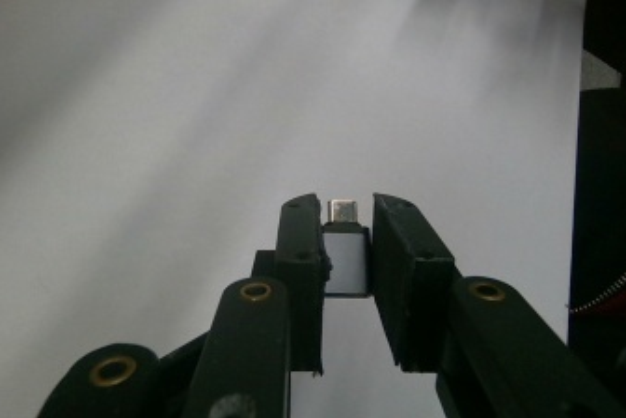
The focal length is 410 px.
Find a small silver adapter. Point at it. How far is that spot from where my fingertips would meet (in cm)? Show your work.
Where the fingertips would meet: pixel (339, 231), depth: about 11.2 cm
Small silver adapter: pixel (343, 260), depth: about 9.8 cm
Forward = object depth - fingertip depth = 9.8 - 11.2 = -1.4 cm
Right of the fingertips: about 0.0 cm
Down from the fingertips: about 0.7 cm
Total distance = sqrt(forward^2 + right^2 + down^2) = sqrt((-1.4)^2 + 0.0^2 + 0.7^2) = 1.6 cm
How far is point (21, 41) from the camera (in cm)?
17.8
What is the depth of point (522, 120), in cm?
24.8
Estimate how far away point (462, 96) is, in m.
0.243
